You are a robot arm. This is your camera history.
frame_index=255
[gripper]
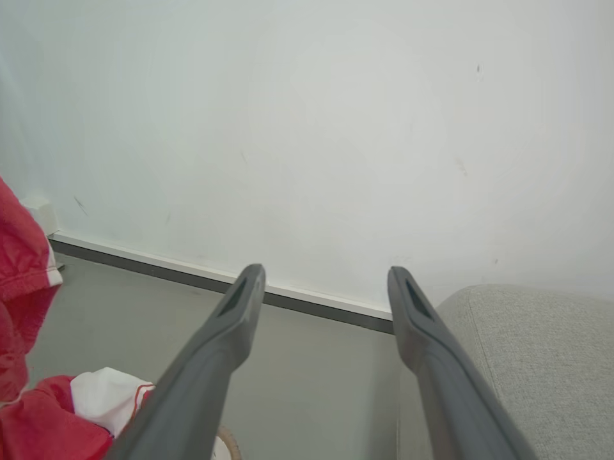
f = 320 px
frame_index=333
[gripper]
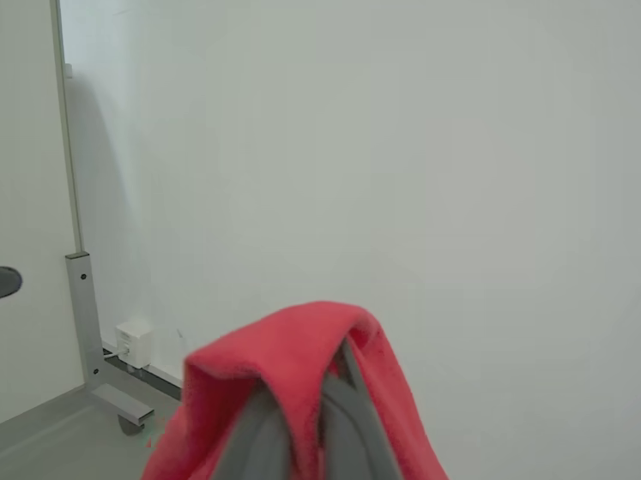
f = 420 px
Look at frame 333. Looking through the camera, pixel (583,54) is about 472 mm away.
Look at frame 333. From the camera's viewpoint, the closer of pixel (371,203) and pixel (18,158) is pixel (371,203).
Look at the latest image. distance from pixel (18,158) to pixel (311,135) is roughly 522 mm
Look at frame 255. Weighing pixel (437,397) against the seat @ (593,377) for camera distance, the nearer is pixel (437,397).
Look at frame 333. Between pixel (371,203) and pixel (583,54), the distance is 304 mm.
